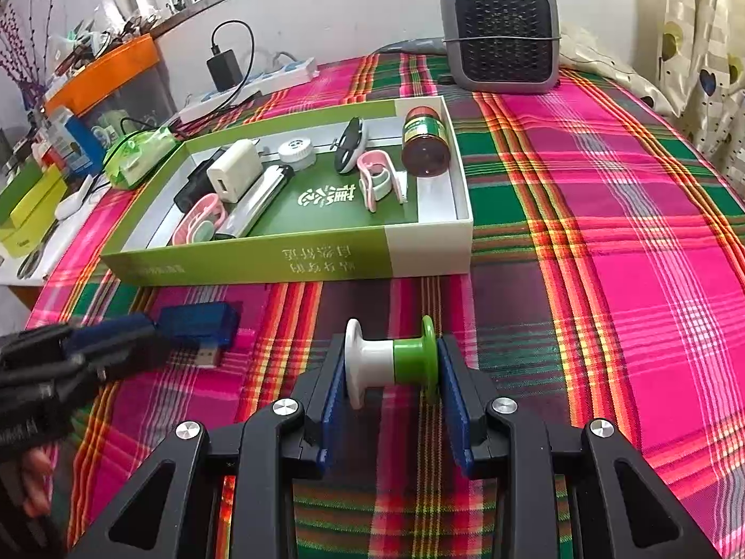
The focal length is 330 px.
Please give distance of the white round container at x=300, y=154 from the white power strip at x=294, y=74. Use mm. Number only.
297
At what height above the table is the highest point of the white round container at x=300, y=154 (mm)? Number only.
25
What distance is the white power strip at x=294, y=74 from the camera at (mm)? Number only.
430
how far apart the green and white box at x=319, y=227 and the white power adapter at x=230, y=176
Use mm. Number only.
85
